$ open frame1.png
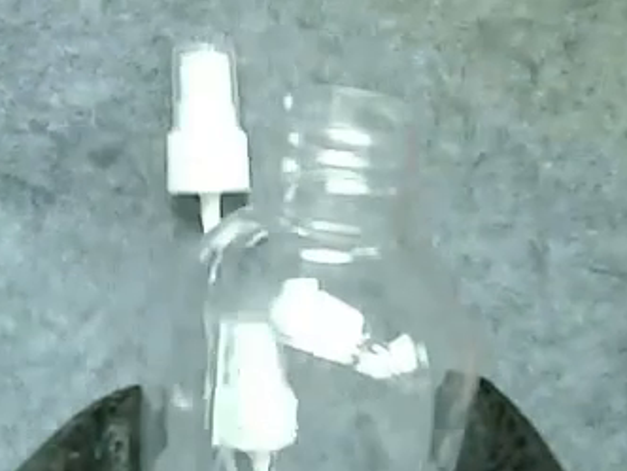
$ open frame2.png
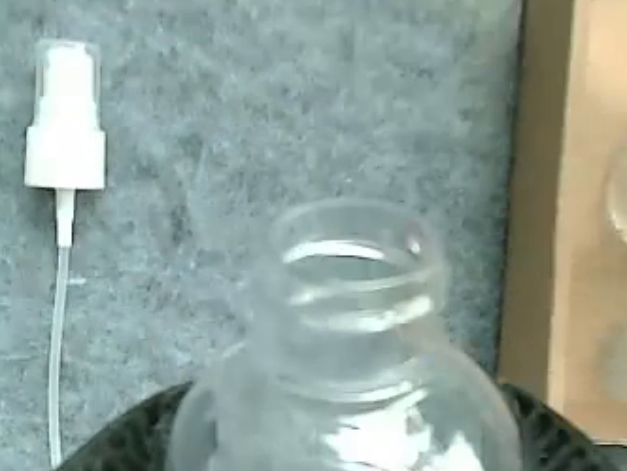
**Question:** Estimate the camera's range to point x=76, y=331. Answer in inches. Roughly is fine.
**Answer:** 10 in

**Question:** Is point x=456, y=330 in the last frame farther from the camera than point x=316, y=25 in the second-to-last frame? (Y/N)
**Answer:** Y

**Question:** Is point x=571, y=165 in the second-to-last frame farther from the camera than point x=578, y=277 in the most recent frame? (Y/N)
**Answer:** N

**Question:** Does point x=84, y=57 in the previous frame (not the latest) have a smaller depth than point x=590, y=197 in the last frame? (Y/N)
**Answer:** Y

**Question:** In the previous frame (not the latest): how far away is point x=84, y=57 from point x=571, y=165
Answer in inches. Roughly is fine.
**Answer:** 6 in

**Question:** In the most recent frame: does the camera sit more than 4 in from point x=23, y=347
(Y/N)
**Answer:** Y

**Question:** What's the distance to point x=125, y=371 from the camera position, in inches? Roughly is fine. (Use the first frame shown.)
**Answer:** 10 in

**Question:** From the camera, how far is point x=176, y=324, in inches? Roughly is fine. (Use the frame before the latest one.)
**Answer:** 10 in

